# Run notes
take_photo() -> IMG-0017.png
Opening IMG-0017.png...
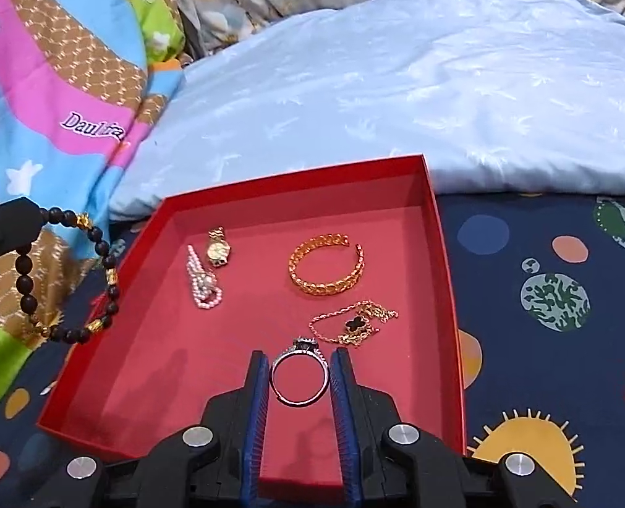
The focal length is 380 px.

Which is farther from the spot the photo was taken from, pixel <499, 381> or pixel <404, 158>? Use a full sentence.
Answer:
Checking pixel <499, 381> against pixel <404, 158>, the farther from the camera turns out to be pixel <404, 158>.
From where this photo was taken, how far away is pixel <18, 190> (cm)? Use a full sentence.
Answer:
The range from the camera to pixel <18, 190> is 38.9 cm.
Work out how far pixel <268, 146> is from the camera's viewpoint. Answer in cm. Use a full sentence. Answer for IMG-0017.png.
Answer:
From the lens, pixel <268, 146> is about 39.1 cm away.
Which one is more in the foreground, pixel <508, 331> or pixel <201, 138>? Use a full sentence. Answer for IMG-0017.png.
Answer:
In the comparison between pixel <508, 331> and pixel <201, 138>, the closer to the camera is pixel <508, 331>.
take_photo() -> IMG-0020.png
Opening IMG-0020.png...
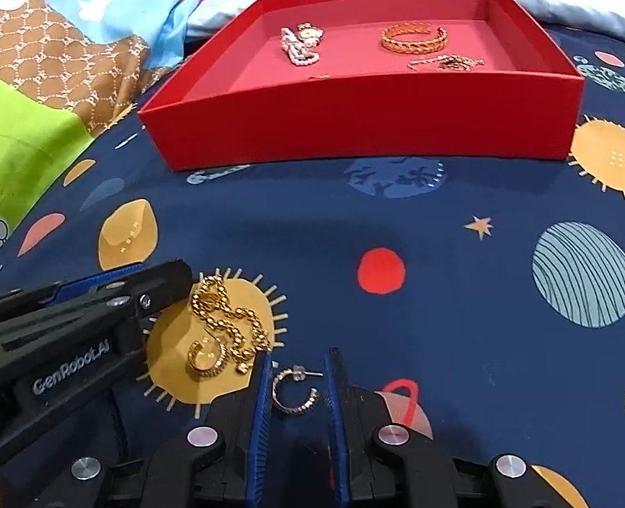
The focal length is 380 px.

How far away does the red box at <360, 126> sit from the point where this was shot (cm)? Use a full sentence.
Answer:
The z-distance from the camera to the red box at <360, 126> is 18.2 cm.
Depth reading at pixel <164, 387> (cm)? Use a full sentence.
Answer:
The camera is separated from pixel <164, 387> by 14.4 cm.
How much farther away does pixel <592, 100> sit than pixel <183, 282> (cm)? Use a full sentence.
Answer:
Along the depth axis, pixel <592, 100> lies beyond pixel <183, 282> by 3.9 cm.
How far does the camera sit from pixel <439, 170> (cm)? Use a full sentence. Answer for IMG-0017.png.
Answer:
In camera coordinates, pixel <439, 170> has a depth of 30.1 cm.
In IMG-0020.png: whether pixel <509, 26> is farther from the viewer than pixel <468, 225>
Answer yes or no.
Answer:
Yes.
